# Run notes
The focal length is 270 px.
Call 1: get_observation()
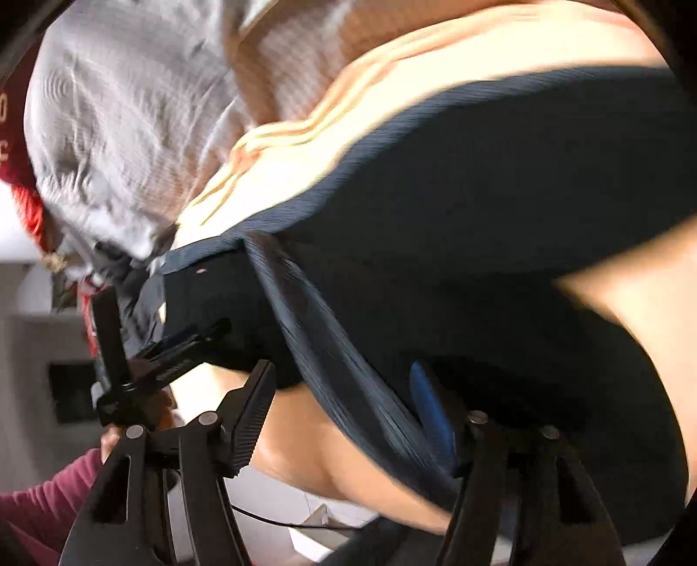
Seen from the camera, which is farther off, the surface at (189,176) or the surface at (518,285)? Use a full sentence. Of the two, the surface at (189,176) and the surface at (518,285), the farther is the surface at (189,176).
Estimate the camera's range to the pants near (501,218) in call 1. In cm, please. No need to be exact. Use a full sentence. The camera's distance to the pants near (501,218) in call 1 comes out to 13 cm.
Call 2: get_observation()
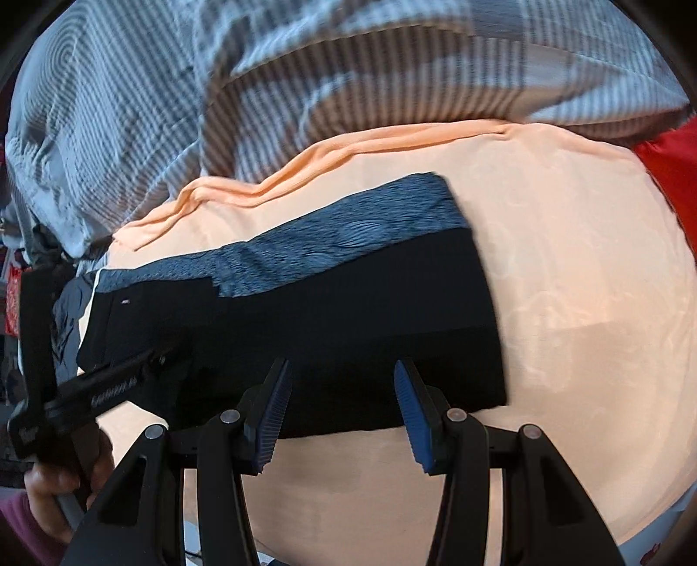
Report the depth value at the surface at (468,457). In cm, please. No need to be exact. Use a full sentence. Relative to the camera, the surface at (468,457) sits at a depth of 6 cm.
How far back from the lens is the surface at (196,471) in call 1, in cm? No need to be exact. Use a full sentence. Along the camera's viewing axis, the surface at (196,471) in call 1 is 5 cm out.
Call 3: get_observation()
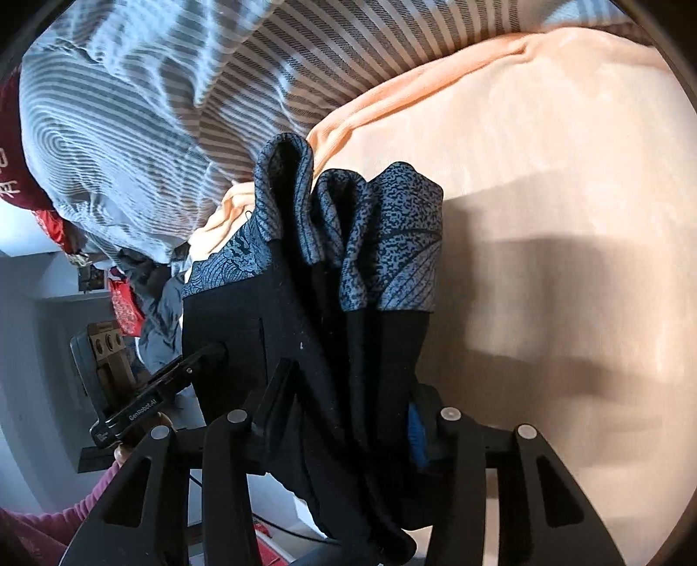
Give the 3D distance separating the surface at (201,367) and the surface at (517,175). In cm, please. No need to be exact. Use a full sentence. The surface at (517,175) lies at a distance from the surface at (201,367) of about 27 cm.
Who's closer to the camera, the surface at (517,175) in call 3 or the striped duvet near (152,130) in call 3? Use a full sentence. Of the surface at (517,175) in call 3 and the striped duvet near (152,130) in call 3, the shallower in depth is the surface at (517,175) in call 3.
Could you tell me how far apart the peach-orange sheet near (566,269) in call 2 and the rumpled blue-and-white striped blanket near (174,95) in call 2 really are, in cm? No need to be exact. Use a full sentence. The vector from the peach-orange sheet near (566,269) in call 2 to the rumpled blue-and-white striped blanket near (174,95) in call 2 has a length of 44 cm.
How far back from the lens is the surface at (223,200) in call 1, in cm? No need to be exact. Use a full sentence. The distance between the lens and the surface at (223,200) in call 1 is 36 cm.
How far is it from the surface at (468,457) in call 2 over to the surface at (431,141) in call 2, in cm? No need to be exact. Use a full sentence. The direct distance between the surface at (468,457) in call 2 and the surface at (431,141) in call 2 works out to 28 cm.
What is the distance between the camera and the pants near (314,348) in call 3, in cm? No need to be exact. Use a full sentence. The camera's distance to the pants near (314,348) in call 3 comes out to 9 cm.
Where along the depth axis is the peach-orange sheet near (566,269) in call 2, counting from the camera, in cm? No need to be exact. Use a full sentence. The peach-orange sheet near (566,269) in call 2 appears at a camera distance of 16 cm.
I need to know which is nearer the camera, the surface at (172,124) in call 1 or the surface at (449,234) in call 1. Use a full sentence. Comparing the surface at (172,124) in call 1 and the surface at (449,234) in call 1, the smaller distance from the camera belongs to the surface at (449,234) in call 1.
